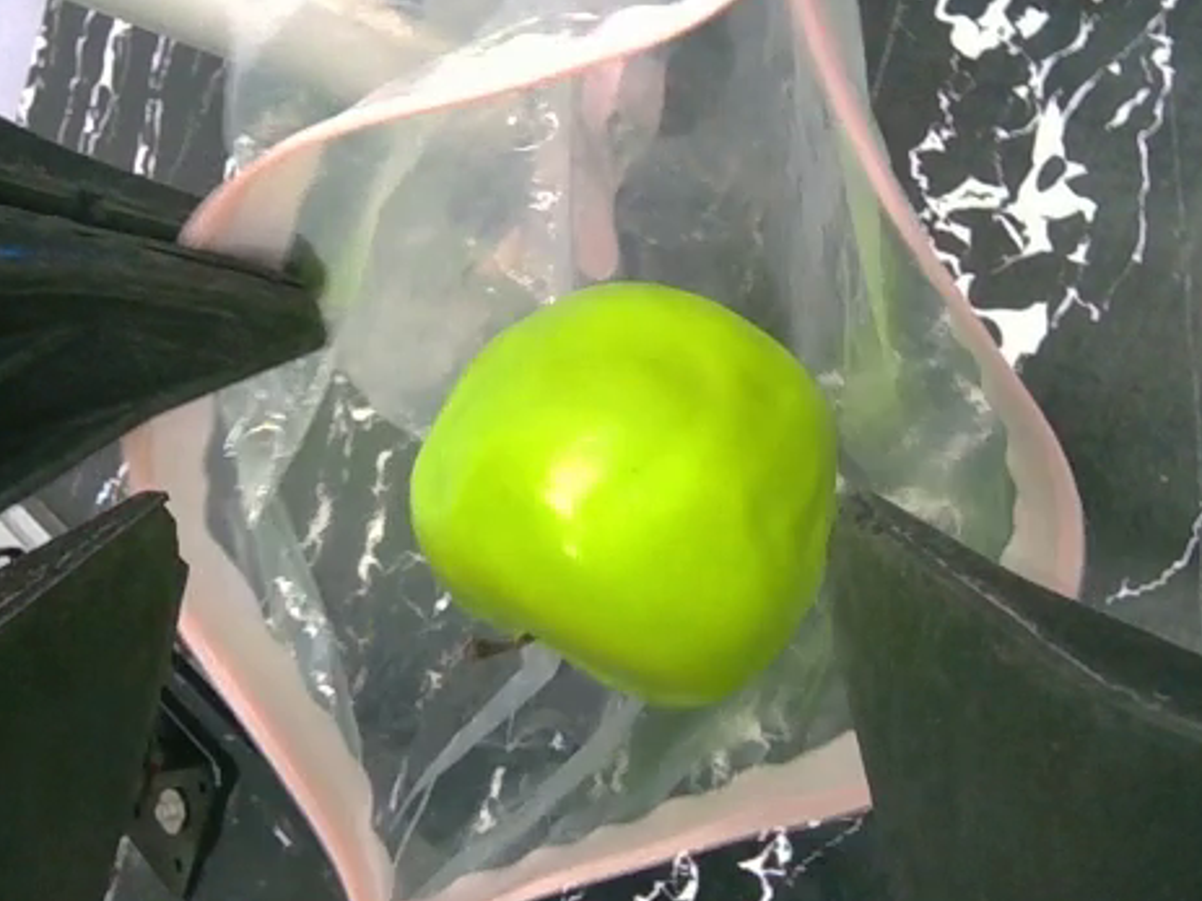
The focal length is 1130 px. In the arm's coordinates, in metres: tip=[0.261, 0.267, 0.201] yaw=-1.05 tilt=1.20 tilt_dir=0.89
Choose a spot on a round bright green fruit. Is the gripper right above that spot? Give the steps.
Round bright green fruit: at (624, 468)
Going straight down, the gripper lands at: (664, 522)
Error right in the picture ≈ -0.004 m
Error up in the picture ≈ 0.008 m
Picture right, in the arm's axes = (cos(yaw), sin(yaw)) = (cos(-1.05), sin(-1.05)) = (0.498, -0.867)
Picture up, in the arm's axes = (-sin(yaw), cos(yaw)) = (0.867, 0.498)
Move = error right · picture right + error up · picture up = -0.004 · (0.498, -0.867) + 0.008 · (0.867, 0.498) = (0.005, 0.007) m
New position = tip + move = (0.261, 0.267) + (0.005, 0.007) = (0.266, 0.274) m
Distance to move = √(0.005² + 0.007²) = 0.009 m
Lined up (within 0.02 m)? 0.009 < 0.02, so yes
